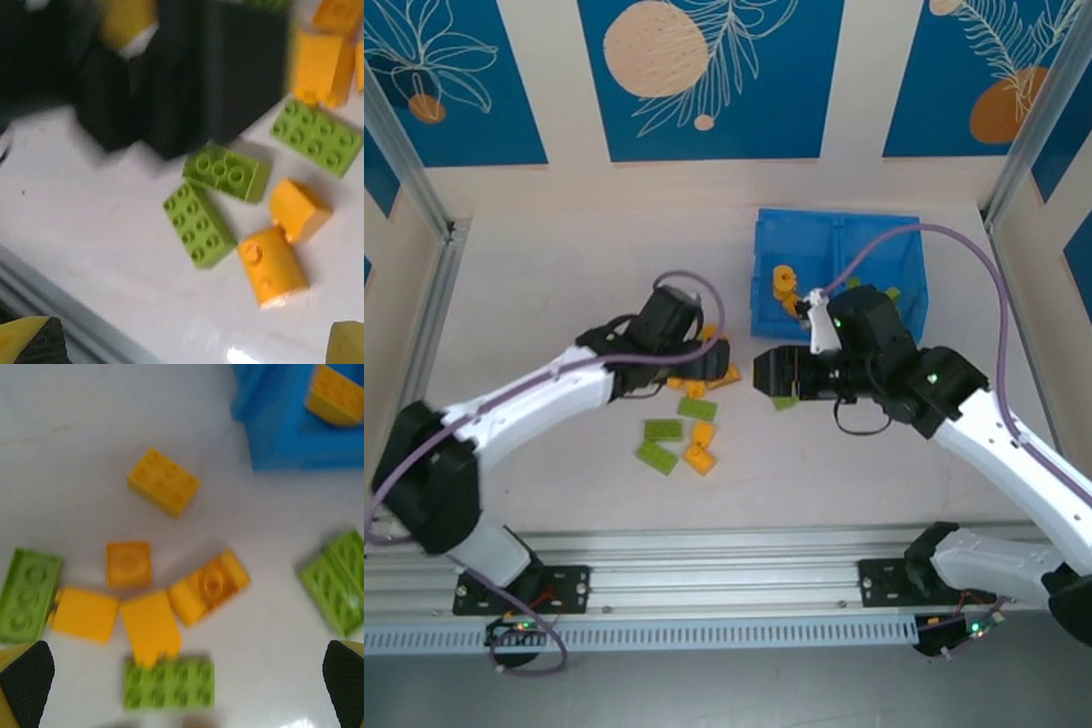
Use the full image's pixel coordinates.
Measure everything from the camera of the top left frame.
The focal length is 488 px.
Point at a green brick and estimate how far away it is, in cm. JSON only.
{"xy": [211, 224], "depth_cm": 36.7}
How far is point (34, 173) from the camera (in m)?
0.539
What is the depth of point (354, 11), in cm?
33.6
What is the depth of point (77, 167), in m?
0.497
